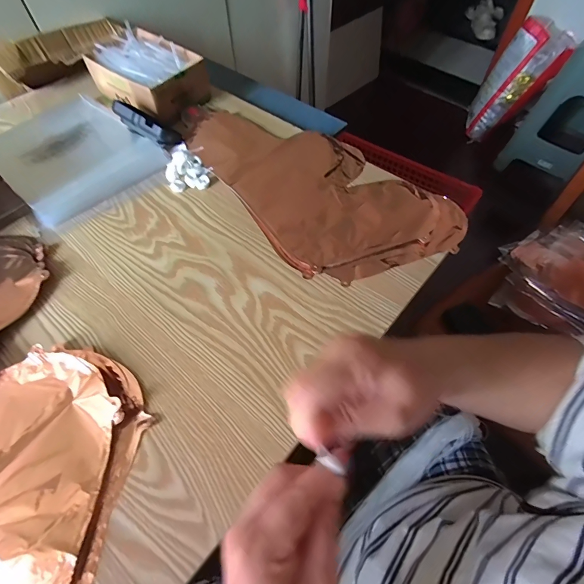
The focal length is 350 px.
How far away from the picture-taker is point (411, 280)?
44.2 centimetres

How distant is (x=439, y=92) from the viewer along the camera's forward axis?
8.035 ft

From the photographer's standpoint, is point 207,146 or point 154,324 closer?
point 154,324

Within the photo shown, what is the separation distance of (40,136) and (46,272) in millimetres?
298

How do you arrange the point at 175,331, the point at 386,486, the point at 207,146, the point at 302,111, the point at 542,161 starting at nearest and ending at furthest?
1. the point at 175,331
2. the point at 386,486
3. the point at 207,146
4. the point at 302,111
5. the point at 542,161

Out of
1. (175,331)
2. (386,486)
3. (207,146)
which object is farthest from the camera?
(207,146)

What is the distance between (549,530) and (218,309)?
352 mm

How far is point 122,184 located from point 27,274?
193 mm

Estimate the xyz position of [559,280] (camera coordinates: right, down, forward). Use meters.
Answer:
(0.541, -0.023, 0.717)

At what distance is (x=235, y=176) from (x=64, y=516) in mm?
457

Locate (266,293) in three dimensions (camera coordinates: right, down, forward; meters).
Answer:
(-0.031, 0.001, 0.437)

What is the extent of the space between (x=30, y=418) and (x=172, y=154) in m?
0.412

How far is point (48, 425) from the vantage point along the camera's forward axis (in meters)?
0.350

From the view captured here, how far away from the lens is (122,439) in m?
0.348

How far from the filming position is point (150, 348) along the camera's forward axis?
0.401 meters

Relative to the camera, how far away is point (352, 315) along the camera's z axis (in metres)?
0.418

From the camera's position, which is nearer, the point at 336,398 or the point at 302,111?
the point at 336,398

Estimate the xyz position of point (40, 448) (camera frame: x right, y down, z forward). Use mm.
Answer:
(-241, 150, 338)

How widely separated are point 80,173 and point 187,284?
0.282m

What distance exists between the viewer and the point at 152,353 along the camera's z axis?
397 mm

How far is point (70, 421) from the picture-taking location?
1.153 feet

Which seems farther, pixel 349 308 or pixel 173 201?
pixel 173 201

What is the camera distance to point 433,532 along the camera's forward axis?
1.155ft
